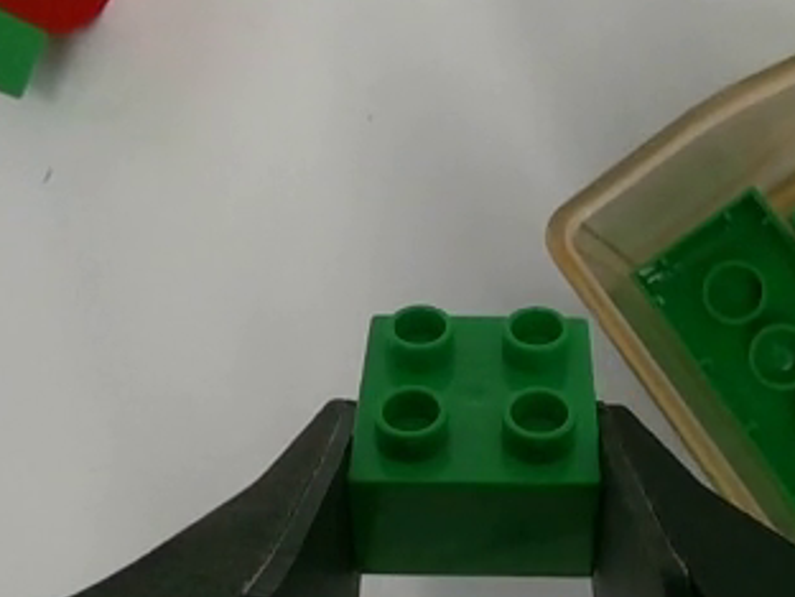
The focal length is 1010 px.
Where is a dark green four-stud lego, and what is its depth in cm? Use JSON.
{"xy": [477, 473], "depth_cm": 12.3}
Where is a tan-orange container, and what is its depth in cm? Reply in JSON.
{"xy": [602, 235], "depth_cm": 17.8}
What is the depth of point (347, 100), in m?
0.250
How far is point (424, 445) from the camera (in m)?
0.123
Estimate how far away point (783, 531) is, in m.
0.191
